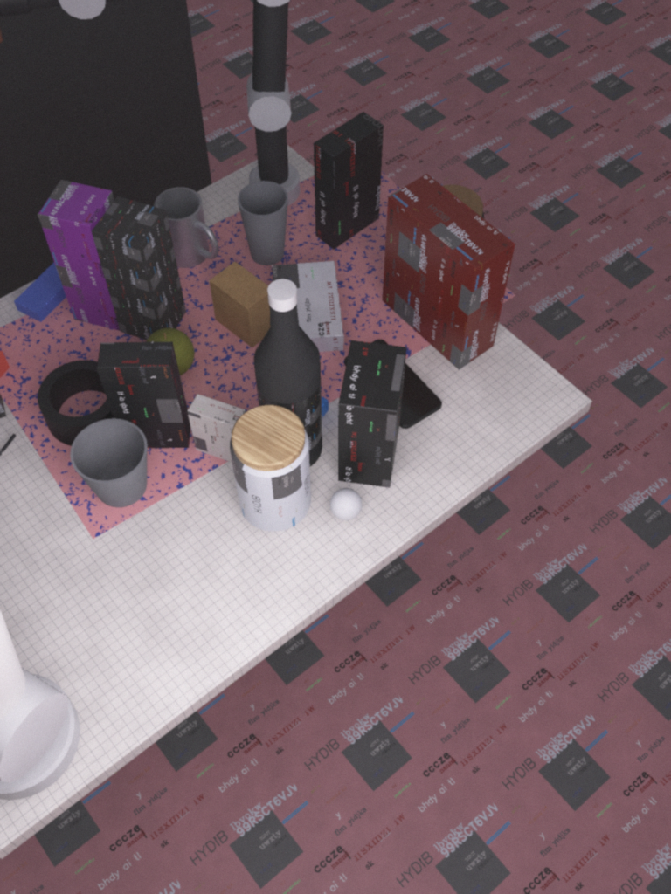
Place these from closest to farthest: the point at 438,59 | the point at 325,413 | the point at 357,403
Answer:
the point at 357,403
the point at 325,413
the point at 438,59

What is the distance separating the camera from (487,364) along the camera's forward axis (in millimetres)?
1344

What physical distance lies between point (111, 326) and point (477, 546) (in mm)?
874

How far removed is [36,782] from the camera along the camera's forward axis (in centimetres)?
100.9

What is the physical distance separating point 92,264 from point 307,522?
1.434 feet

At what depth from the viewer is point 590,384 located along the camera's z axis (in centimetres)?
211.8

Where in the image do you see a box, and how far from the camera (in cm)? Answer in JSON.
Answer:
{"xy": [146, 390], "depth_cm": 116.2}

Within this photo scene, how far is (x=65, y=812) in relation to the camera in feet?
5.368

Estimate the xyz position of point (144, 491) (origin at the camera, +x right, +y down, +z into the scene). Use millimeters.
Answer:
(-240, 55, 1228)

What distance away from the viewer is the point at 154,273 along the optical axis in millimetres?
1256

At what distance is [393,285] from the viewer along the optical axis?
135.3 cm

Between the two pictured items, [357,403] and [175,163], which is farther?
[175,163]

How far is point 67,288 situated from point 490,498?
980 mm

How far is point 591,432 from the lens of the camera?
2050 millimetres

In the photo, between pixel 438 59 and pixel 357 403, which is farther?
pixel 438 59

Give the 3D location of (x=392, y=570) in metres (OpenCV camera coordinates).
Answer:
(0.110, 0.237, 1.878)

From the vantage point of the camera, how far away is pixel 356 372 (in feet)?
3.692

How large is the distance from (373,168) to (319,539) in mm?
554
